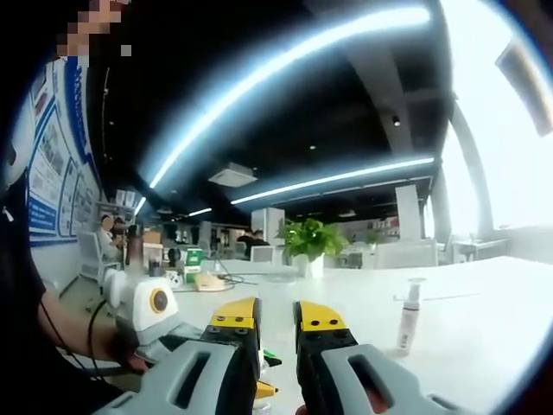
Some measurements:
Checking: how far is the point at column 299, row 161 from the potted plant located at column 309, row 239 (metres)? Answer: 2.94
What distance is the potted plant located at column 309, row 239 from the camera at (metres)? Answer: 0.87
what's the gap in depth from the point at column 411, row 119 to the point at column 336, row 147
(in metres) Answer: 0.95
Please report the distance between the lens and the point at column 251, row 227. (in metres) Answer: 5.82
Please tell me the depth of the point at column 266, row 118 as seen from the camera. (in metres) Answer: 2.45
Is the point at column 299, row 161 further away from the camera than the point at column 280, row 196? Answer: no
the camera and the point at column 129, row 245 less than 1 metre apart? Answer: yes
